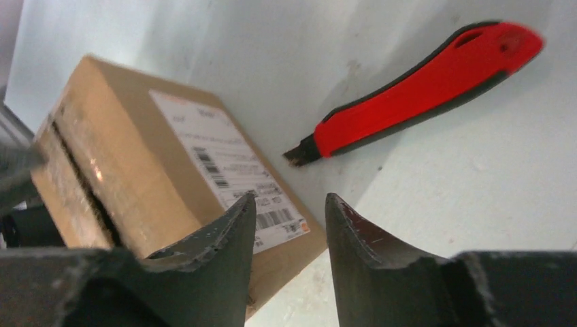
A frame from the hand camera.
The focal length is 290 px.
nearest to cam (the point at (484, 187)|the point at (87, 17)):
The point at (484, 187)
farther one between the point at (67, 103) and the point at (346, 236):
The point at (67, 103)
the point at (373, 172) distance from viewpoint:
8.6 inches
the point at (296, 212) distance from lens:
8.9 inches
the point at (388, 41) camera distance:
8.2 inches
